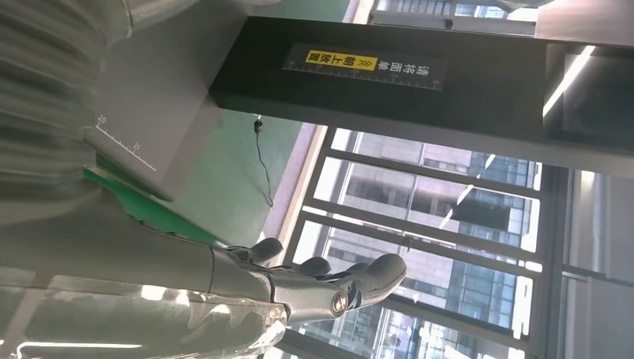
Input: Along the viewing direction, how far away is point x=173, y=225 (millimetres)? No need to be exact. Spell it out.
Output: Four hundred fifty-five millimetres
